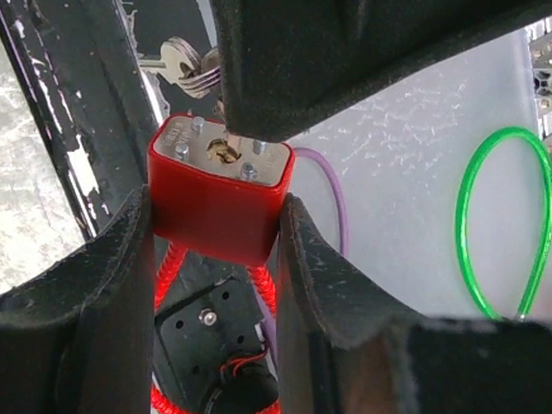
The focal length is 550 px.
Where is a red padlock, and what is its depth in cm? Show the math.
Location: (218, 174)
Opposite edges: (149, 172), (281, 207)
Size in the image = sqrt((281 - 149)^2 + (207 - 172)^2) = 137 px
Physical size ≈ 3.2 cm
Depth = focal length * physical size / size in the image = 550 * 3.2 / 137 = 12.8 cm
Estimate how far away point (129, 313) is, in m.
0.08
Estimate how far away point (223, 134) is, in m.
0.13
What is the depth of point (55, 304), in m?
0.07
